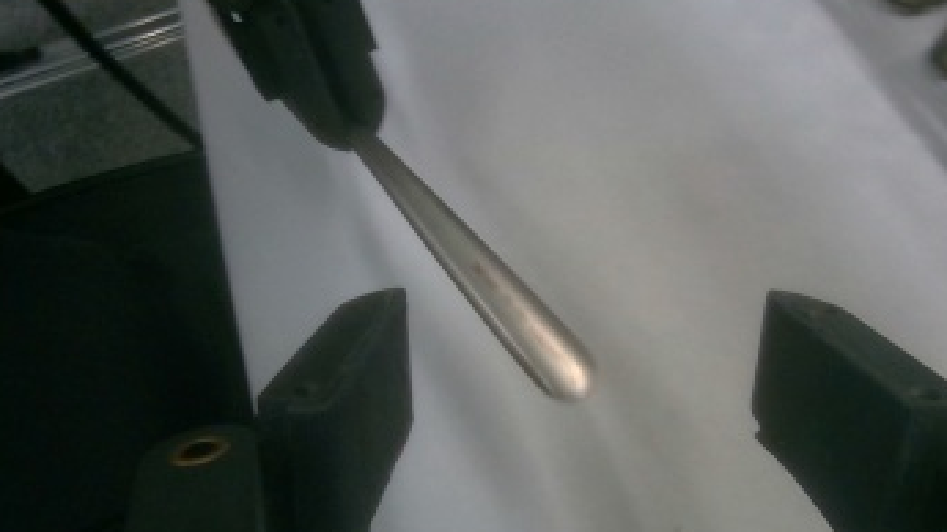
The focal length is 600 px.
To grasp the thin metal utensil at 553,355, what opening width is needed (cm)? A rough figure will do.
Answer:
About 1 centimetre.
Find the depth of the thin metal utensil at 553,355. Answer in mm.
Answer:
About 128 millimetres.
